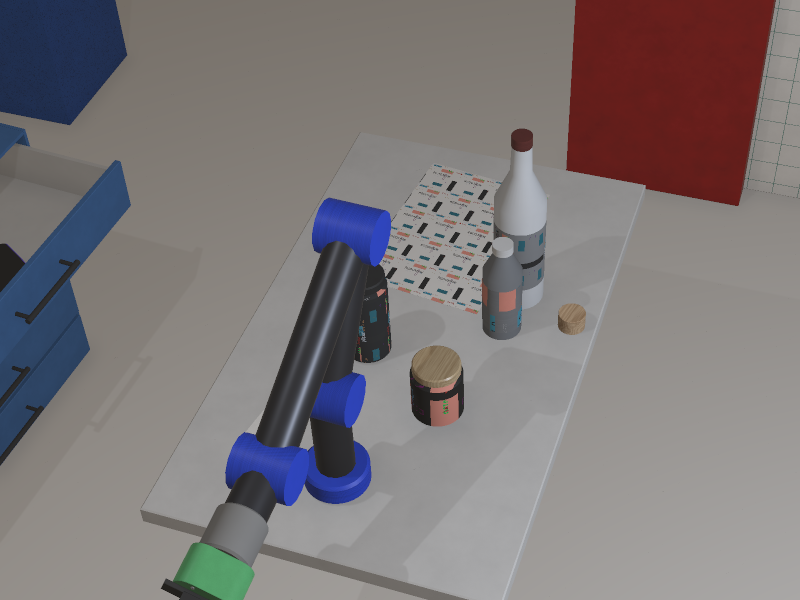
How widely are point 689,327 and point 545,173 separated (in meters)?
0.856

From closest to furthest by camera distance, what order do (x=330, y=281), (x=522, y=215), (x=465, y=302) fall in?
(x=330, y=281) → (x=522, y=215) → (x=465, y=302)

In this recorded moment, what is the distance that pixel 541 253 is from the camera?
79.66 inches

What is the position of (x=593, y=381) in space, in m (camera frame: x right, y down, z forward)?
(0.407, 0.171, 2.920)

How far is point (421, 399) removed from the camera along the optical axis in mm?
1892

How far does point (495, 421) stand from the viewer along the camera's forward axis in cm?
193.2

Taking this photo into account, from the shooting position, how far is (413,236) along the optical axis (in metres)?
2.208

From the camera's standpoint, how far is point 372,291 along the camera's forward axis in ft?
6.289

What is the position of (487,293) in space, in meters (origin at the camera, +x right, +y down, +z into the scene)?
(0.125, -0.009, 1.987)

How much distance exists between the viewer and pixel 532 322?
2.063 metres

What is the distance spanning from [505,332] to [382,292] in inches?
8.33

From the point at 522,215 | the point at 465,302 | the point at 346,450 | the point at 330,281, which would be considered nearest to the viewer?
the point at 330,281

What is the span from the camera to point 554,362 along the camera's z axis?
200.5 centimetres

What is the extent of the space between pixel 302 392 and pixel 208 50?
7.822ft

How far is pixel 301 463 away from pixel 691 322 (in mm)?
1598

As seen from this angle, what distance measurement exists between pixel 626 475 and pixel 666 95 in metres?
0.912

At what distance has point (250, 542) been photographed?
154.7 cm

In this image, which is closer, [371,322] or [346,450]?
[346,450]

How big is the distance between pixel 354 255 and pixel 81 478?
133.7cm

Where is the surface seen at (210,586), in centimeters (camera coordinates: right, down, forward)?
(-20.6, 31.1, 150.8)

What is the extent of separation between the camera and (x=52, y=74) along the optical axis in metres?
3.506

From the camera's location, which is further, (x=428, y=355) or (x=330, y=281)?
(x=428, y=355)
